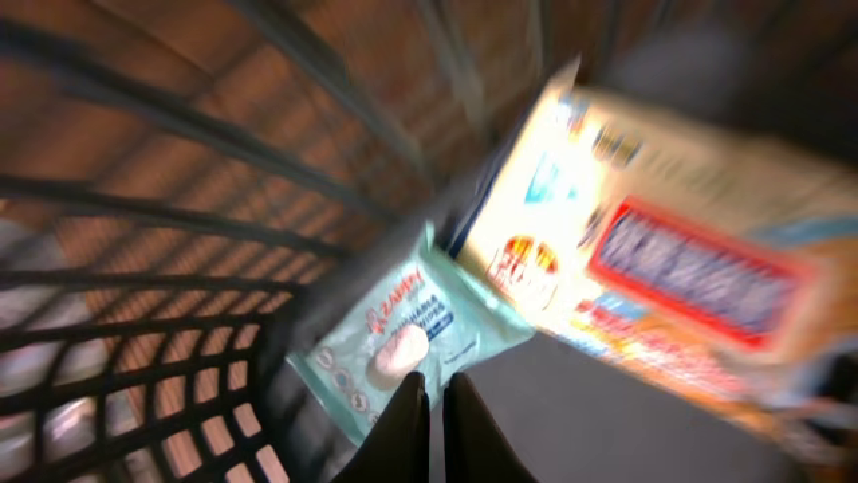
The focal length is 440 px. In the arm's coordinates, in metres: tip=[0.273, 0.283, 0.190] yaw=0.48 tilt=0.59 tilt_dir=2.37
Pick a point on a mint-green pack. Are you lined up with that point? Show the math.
Mint-green pack: pixel (431, 322)
Going straight down, the gripper lands at: (483, 332)
Gap right in the image: about -0.028 m
Gap up in the image: about 0.004 m
Image right, in the arm's axes = (cos(yaw), sin(yaw)) = (cos(0.48), sin(0.48)) = (0.887, 0.462)
Image up, in the arm's axes = (-sin(yaw), cos(yaw)) = (-0.462, 0.887)
Move = gap right * image right + gap up * image up = -0.028 * (0.887, 0.462) + 0.004 * (-0.462, 0.887) = (-0.027, -0.009) m
Target = tip + move = (0.273, 0.283) + (-0.027, -0.009) = (0.246, 0.274) m
Length of the move = sqrt((-0.027)^2 + (-0.009)^2) = 0.028 m
Lined up (within 0.02 m)? 0.028 >= 0.02, so no
